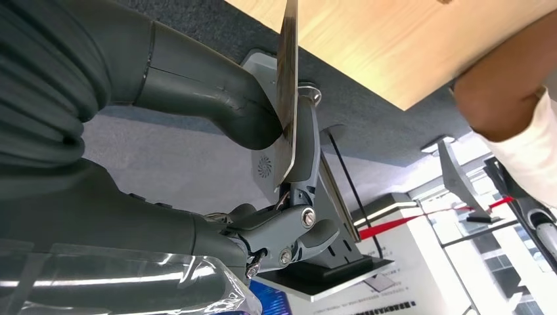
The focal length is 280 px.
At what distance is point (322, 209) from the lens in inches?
42.36

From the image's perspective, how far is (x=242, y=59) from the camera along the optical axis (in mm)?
1284

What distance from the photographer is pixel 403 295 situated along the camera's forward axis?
455.3 cm

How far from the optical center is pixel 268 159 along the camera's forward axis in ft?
3.83

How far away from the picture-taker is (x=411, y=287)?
4.50 m

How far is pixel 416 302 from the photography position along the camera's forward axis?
4421mm

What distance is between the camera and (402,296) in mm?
4562

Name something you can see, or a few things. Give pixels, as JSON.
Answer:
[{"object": "ID card", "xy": [286, 84]}]
